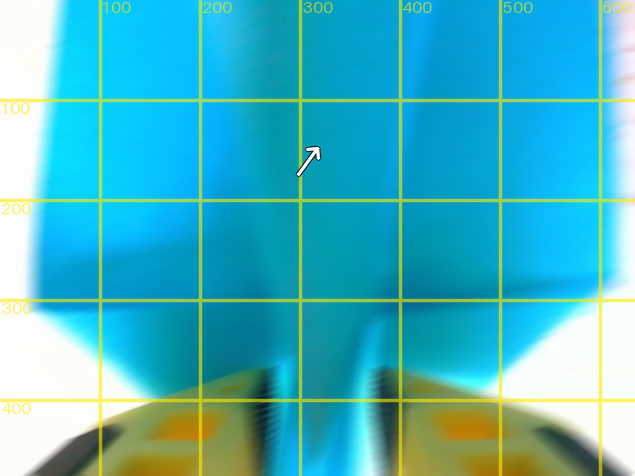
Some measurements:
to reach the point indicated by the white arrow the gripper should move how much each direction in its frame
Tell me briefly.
Approximately 0.2 centimetres left, 5.2 centimetres up and 2.0 centimetres forward.
